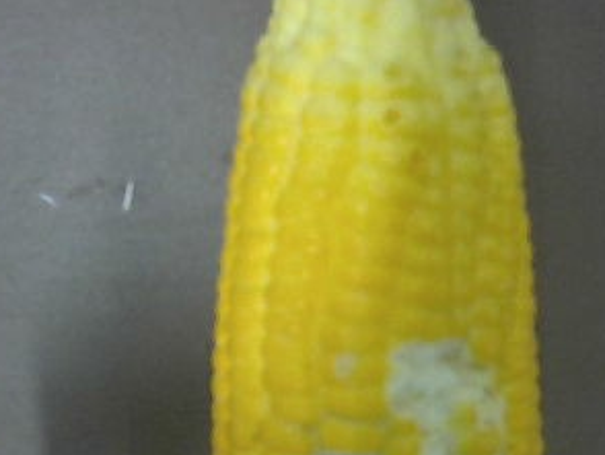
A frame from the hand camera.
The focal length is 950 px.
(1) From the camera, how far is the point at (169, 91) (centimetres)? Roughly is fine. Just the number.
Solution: 15
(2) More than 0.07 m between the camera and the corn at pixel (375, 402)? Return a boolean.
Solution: true
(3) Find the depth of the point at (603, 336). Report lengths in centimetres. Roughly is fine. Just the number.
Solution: 16
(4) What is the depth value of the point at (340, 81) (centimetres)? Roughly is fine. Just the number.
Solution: 12
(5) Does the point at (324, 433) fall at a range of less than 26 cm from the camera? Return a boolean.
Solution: true
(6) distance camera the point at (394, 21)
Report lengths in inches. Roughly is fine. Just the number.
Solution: 5
